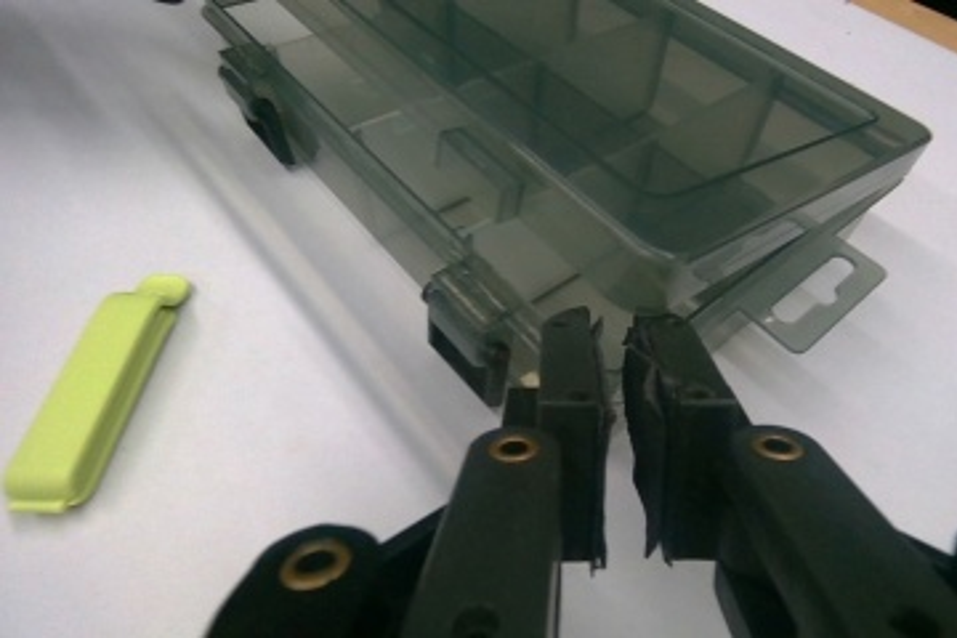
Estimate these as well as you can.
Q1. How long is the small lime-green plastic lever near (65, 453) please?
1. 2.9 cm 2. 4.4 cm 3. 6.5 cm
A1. 3

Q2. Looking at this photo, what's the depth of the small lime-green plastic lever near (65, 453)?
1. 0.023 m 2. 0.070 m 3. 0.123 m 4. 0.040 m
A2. 3

